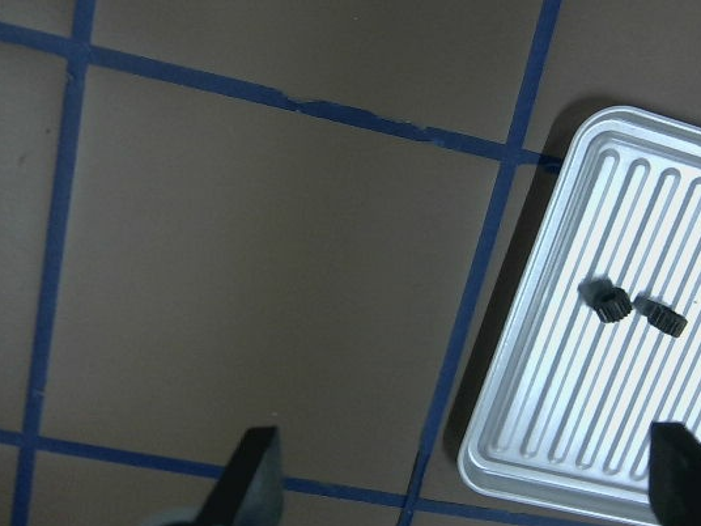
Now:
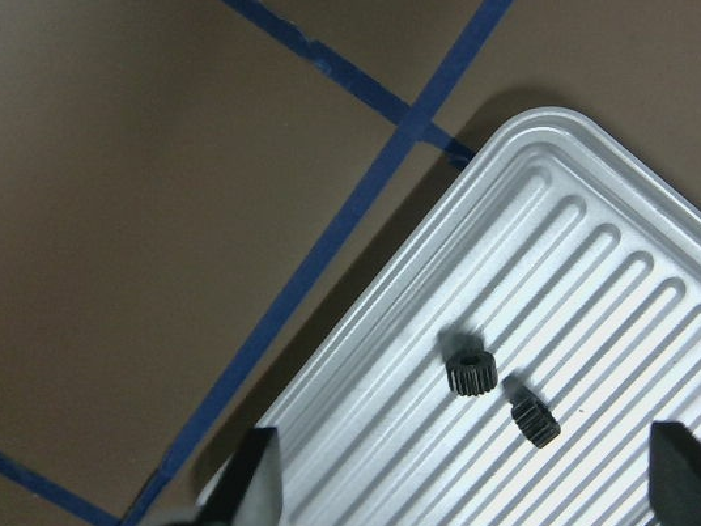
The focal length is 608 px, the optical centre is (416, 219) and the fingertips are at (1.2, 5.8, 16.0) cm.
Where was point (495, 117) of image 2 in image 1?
[565, 129]
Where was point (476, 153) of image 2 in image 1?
[564, 159]
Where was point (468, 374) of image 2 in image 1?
[611, 306]
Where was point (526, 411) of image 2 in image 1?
[658, 316]
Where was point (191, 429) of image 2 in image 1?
[432, 416]
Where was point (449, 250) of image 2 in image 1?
[565, 230]
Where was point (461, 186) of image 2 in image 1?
[561, 184]
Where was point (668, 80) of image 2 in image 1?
[675, 55]
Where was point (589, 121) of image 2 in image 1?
[631, 107]
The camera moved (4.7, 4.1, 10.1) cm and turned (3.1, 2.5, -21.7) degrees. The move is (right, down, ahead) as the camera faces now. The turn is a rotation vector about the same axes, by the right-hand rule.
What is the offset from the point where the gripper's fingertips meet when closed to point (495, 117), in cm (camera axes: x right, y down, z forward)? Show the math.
In image 1: (565, 129)
Lens distortion: small
Without the rotation = (565, 129) rotated by (-3.1, -2.5, 21.7) degrees = (553, 218)
Shift in y = 218 - 117 = 101 px
Pixels from centre = 218 - 219 = -1 px
Depth = (focal length × move down - pixels from centre × move ahead) / shift = (608 × 4.1 - (-1) × 10.1) / 101 = (2492.8 - (-10.1)) / 101 = 2502.9 / 101 = 24.8 cm
Right of the camera = (x - centre x) × depth / focal length = (495 - 416) × 24.8 / 608 = 3.2 cm
Down from the camera = (y - centre y) × depth / focal length = (117 - 219) × 24.8 / 608 = -4.2 cm
Offset = (right, down, depth) - fingertips = (3.2, -4.2, 24.8) - (1.2, 5.8, 16.0) = (2.0, -10.0, 8.8) cm
If I closed now, would that point be between the fingertips? no
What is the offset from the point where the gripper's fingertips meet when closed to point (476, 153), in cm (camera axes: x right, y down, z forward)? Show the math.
In image 1: (564, 159)
Lens distortion: small
Without the rotation = (564, 159) rotated by (-3.1, -2.5, 21.7) degrees = (542, 245)
Shift in y = 245 - 153 = 92 px
Pixels from centre = 245 - 219 = 26 px
Depth = (focal length × move down - pixels from centre × move ahead) / shift = (608 × 4.1 - 26 × 10.1) / 92 = (2492.8 - 262.6) / 92 = 2230.2 / 92 = 24.2 cm
Right of the camera = (x - centre x) × depth / focal length = (476 - 416) × 24.2 / 608 = 2.4 cm
Down from the camera = (y - centre y) × depth / focal length = (153 - 219) × 24.2 / 608 = -2.6 cm
Offset = (right, down, depth) - fingertips = (2.4, -2.6, 24.2) - (1.2, 5.8, 16.0) = (1.2, -8.4, 8.2) cm
If I closed now, would that point be between the fingertips? no
